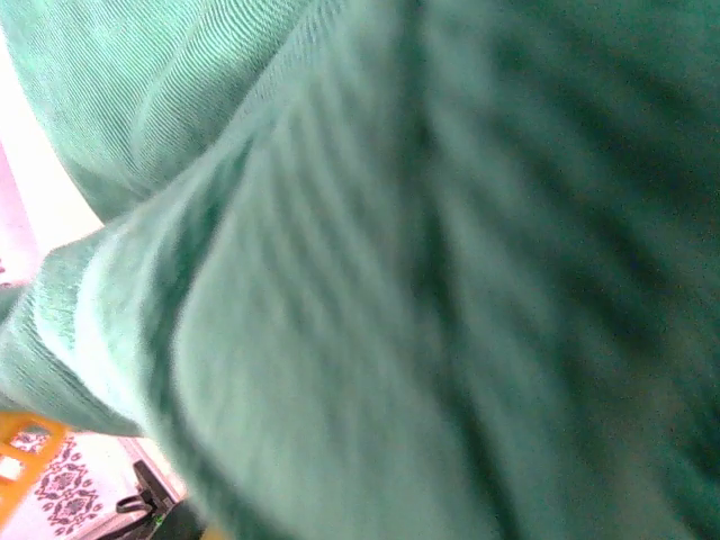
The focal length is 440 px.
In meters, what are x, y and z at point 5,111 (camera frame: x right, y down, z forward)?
(-0.329, -0.151, 0.406)

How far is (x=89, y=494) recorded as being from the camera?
2.359ft

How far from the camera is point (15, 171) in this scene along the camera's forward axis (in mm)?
472

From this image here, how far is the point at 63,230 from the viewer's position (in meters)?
0.404

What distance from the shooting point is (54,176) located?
1.178 feet

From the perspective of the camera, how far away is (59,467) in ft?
2.205

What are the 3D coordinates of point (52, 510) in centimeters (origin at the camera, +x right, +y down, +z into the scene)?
(-47.8, 36.5, 68.0)

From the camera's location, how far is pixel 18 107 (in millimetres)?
361

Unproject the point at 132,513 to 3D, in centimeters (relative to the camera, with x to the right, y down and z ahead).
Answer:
(-25.4, 26.6, 48.7)

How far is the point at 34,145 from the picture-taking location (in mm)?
372

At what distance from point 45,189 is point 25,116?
0.067 meters

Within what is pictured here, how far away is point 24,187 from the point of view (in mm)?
465

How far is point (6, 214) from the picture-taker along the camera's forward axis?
528 millimetres
